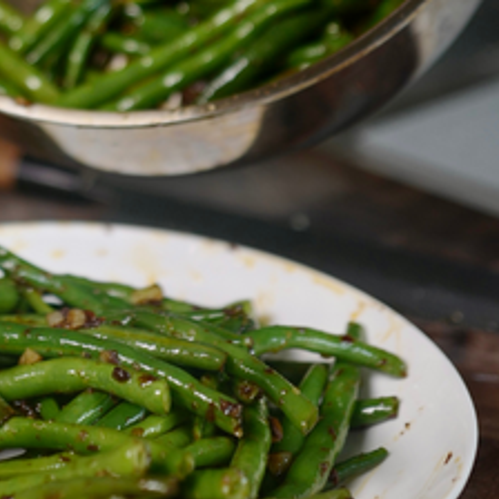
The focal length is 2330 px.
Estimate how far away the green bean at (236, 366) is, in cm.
65.7
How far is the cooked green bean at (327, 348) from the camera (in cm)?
68.8
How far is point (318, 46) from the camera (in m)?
0.76
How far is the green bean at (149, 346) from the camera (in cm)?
65.2
